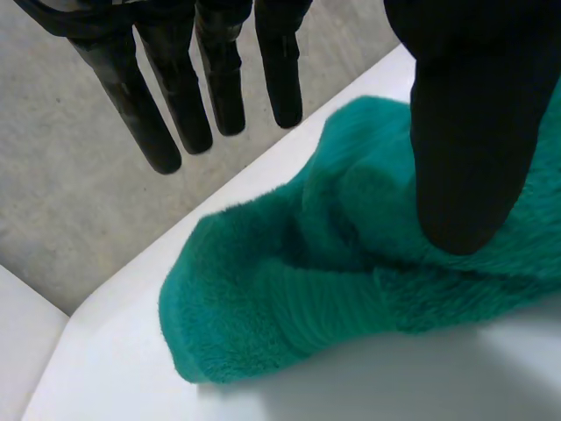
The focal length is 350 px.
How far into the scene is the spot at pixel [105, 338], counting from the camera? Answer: Close to 0.338 m.
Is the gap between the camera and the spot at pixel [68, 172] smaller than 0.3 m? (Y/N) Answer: N
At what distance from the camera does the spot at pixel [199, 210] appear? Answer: Roughly 0.500 m from the viewpoint.
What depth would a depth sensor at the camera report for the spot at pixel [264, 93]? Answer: The camera is 0.512 m from the spot at pixel [264, 93].
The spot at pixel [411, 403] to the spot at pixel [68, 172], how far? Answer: They're about 0.486 m apart.
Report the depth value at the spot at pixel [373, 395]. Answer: Maybe 0.130 m.
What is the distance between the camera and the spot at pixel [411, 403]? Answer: Estimated at 0.120 m.
